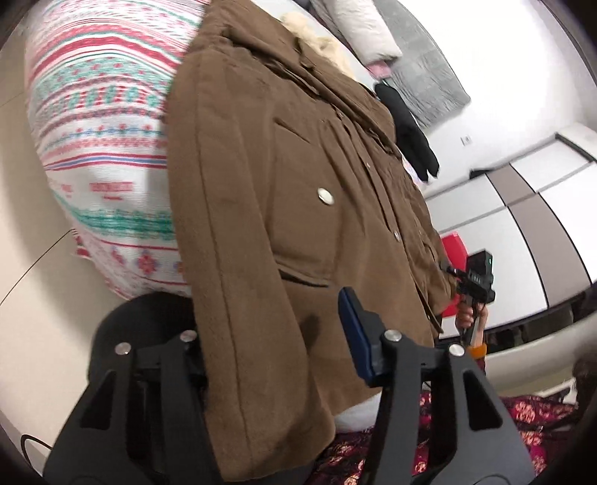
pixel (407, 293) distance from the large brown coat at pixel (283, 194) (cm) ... 16
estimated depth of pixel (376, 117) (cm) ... 41
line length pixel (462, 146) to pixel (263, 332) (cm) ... 215
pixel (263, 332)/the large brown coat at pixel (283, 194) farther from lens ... large brown coat at pixel (283, 194)
